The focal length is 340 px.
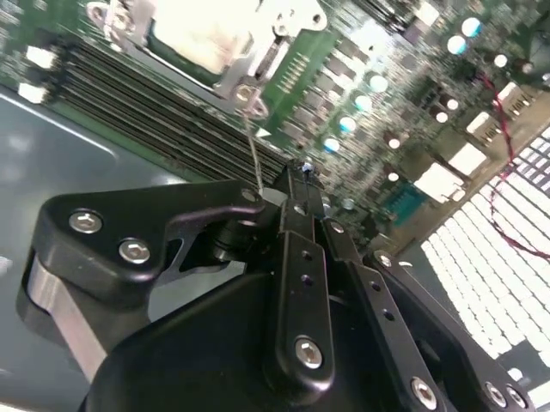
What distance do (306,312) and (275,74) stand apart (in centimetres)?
14.5

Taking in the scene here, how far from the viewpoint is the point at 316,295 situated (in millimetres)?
78

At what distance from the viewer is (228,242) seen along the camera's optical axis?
108 mm

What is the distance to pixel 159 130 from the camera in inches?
7.84

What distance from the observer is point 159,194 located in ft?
0.294

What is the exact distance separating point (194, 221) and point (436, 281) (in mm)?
142

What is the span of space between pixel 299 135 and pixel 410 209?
0.086 metres

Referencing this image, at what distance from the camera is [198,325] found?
0.215ft

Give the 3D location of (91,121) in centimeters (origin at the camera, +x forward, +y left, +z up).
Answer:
(19.6, 10.5, 4.8)

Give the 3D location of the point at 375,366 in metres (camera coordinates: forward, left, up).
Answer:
(0.071, -0.021, -0.034)

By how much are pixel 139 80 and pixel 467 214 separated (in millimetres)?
190

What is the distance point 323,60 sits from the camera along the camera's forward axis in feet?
0.587

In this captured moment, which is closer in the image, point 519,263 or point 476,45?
point 519,263

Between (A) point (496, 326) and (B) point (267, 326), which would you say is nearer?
(B) point (267, 326)

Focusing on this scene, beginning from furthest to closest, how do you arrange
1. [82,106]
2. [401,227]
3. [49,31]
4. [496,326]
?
[401,227] > [82,106] > [49,31] > [496,326]

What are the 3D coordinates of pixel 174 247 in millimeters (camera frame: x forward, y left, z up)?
(93, 27, -12)

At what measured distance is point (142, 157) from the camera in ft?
0.686

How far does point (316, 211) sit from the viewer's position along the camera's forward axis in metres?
0.131

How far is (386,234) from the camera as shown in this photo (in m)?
0.215

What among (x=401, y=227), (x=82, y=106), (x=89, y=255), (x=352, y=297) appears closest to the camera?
(x=89, y=255)

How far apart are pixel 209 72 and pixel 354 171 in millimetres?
104

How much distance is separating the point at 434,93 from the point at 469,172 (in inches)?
1.84

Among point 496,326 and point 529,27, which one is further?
point 529,27
